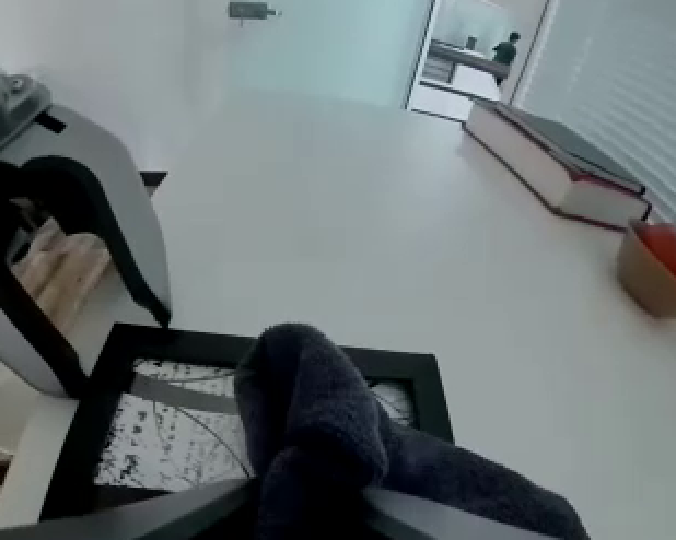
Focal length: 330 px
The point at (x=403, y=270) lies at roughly 0.227 m from the camera.
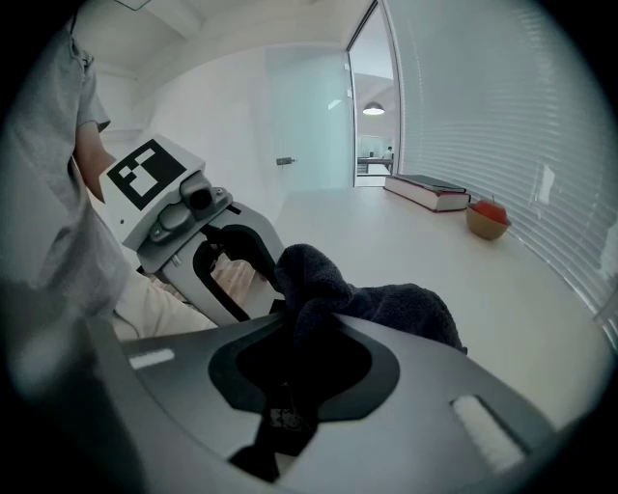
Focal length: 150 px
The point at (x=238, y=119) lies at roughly 1.248 m from the camera.
